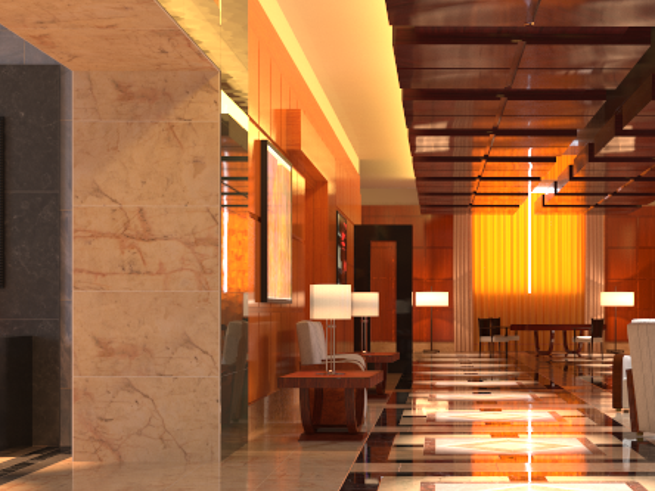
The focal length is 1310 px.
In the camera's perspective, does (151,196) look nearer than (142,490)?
No

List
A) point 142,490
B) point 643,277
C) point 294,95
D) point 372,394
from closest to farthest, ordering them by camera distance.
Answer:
point 142,490
point 294,95
point 372,394
point 643,277

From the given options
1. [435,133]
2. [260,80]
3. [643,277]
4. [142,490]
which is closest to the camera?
[142,490]

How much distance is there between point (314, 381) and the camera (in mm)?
10264

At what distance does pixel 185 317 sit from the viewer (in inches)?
365

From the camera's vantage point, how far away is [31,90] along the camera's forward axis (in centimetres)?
1052

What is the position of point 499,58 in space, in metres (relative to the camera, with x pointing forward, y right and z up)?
(11.51, 1.51, 1.65)

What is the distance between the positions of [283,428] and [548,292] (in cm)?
2207

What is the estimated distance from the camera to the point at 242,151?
1033 cm

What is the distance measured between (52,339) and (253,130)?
245 cm

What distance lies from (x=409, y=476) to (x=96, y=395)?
241 centimetres

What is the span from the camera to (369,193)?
33676mm

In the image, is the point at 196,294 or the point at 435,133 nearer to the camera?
the point at 196,294

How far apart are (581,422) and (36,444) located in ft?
16.3

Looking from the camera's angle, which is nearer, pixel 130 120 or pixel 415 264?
pixel 130 120

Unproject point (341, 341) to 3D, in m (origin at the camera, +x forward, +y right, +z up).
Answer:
(21.47, 0.23, -1.58)

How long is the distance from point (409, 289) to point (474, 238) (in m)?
11.7

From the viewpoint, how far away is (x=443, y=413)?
13.3 m

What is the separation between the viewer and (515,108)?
47.0 ft

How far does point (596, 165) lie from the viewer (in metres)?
19.9

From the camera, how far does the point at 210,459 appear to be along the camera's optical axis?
9.21m

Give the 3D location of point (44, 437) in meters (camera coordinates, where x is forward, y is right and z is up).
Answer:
(10.38, -2.19, -1.50)

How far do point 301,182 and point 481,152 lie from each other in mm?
3991
